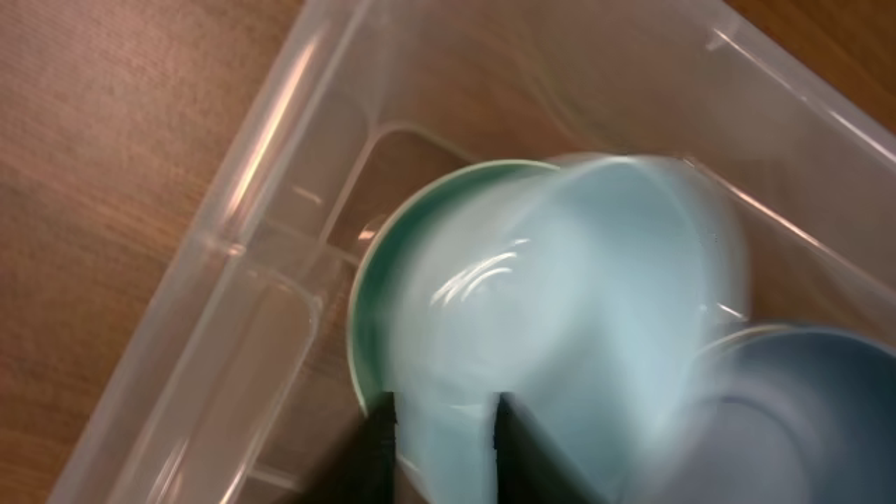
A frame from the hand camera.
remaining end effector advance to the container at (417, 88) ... 157 millimeters
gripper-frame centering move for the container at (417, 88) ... left by 14 millimeters, then up by 47 millimeters
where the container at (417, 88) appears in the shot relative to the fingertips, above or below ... above
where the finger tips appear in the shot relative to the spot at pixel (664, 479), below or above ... above
